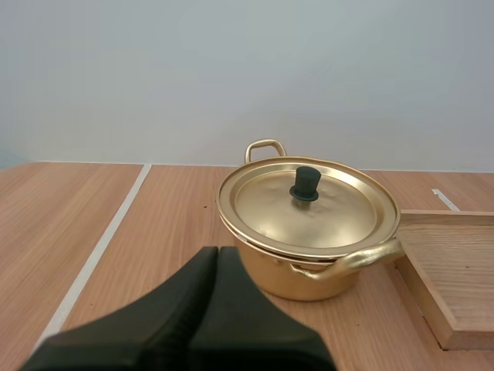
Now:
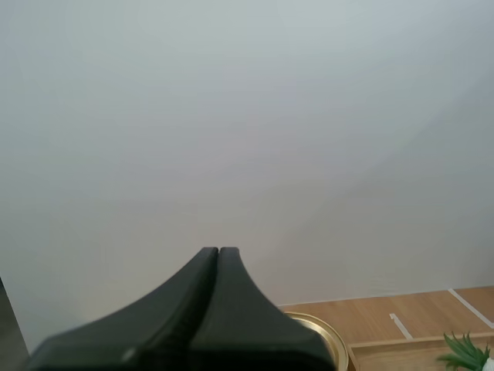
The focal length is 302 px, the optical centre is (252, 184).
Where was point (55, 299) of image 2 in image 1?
out of view
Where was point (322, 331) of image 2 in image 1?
[355, 181]
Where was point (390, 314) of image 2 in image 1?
[433, 190]
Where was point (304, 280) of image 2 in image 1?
[324, 135]
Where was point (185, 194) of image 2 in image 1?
out of view
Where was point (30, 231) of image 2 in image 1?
out of view
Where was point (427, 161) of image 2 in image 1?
out of view
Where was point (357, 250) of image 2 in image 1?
[406, 101]
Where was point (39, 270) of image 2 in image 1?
out of view
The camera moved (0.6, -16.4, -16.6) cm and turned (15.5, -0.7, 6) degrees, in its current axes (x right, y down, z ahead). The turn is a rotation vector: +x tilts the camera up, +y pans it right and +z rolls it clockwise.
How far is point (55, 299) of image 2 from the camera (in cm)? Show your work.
Same point in image 1: out of view, so can't triangulate
Estimated depth ≈ 62.0 cm
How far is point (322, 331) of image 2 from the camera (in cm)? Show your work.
Same point in image 1: (355, 181)
Lens distortion: small
Without the rotation = (355, 181) rotated by (-15.5, 0.7, -6) degrees = (366, 253)
Parallax in y = 253 - 331 = -78 px
Pixels from centre = 253 - 184 = 69 px
Depth = (focal length · move down - pixels from centre · move ahead) / parallax = (302 · (-16.4) - 69 · (-16.6)) / (-78) = (-4952.8 - (-1145.4)) / (-78) = -3807.4 / (-78) = 48.8 cm
